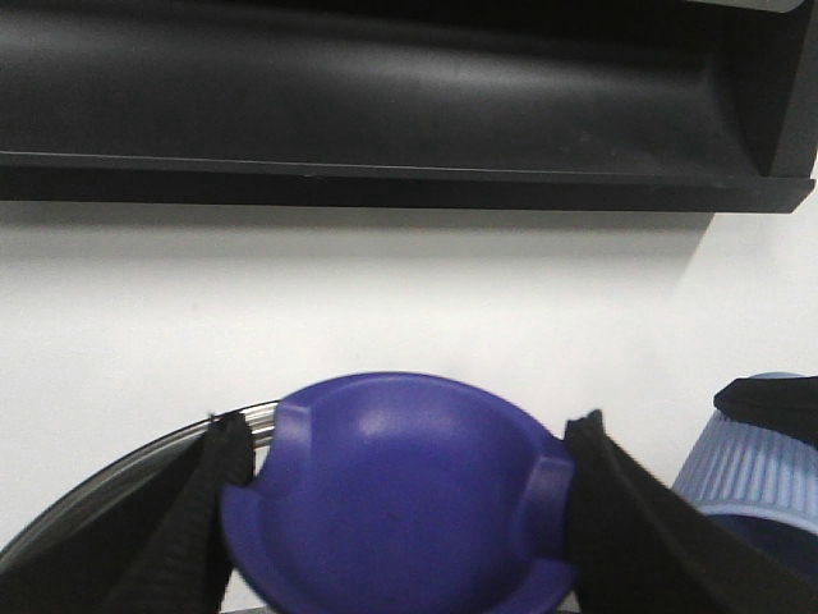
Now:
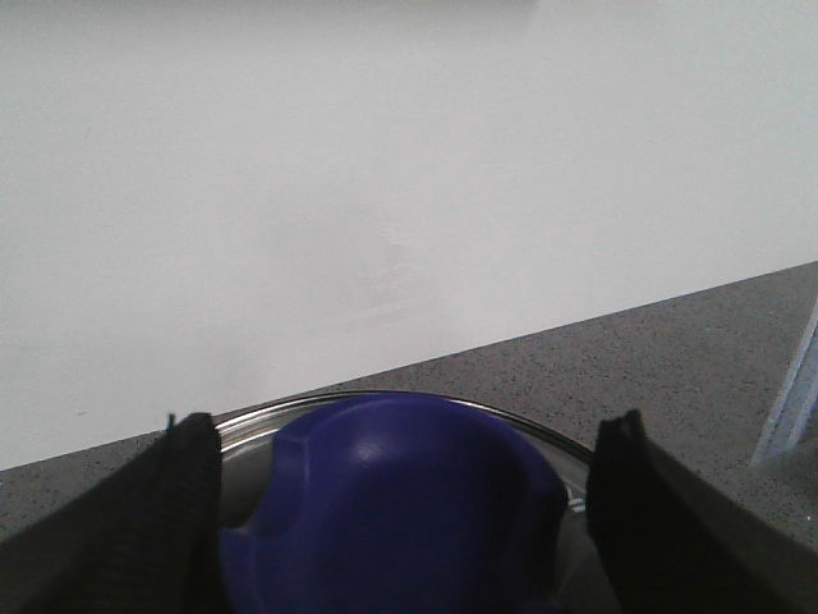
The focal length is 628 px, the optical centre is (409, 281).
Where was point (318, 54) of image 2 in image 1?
[514, 312]
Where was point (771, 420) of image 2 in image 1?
out of view
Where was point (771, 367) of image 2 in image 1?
out of view
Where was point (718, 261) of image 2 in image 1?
out of view
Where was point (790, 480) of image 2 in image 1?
out of view
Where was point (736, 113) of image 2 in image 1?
out of view
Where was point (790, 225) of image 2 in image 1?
out of view
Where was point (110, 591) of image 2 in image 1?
on the gripper
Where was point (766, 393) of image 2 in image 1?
out of view
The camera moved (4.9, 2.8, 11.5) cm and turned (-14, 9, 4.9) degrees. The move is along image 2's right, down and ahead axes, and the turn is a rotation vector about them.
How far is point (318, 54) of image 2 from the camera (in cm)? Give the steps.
In image 1: (514, 312)
Lens distortion: small
With the camera's turn undone = (514, 312) rotated by (14, -9, -4.9) degrees = (411, 152)
Shift in y = 152 - 54 = 98 px
Pixels from centre = 152 - 281 = -129 px
Depth = (focal length * move down - pixels from centre * move ahead) / shift = (628 * 2.8 - (-129) * 11.5) / 98 = (1758.4 - (-1483.5)) / 98 = 3241.9 / 98 = 33.1 cm
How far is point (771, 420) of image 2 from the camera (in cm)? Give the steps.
In image 1: out of view, so can't triangulate
Depth by eye ~ 42.2 cm
